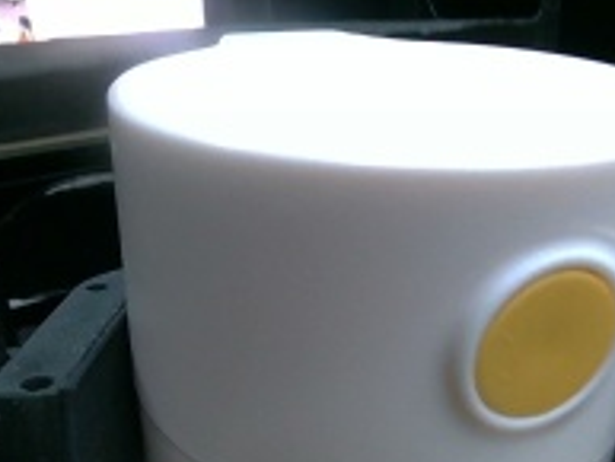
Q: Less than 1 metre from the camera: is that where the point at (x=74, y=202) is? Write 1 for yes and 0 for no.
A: 1
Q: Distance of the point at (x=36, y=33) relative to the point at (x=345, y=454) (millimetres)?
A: about 1743 millimetres
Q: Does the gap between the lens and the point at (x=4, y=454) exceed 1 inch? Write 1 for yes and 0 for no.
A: 1
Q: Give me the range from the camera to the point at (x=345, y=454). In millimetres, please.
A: about 62 millimetres
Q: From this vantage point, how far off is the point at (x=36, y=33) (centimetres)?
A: about 162 centimetres
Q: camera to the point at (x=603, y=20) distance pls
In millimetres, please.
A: about 1222 millimetres
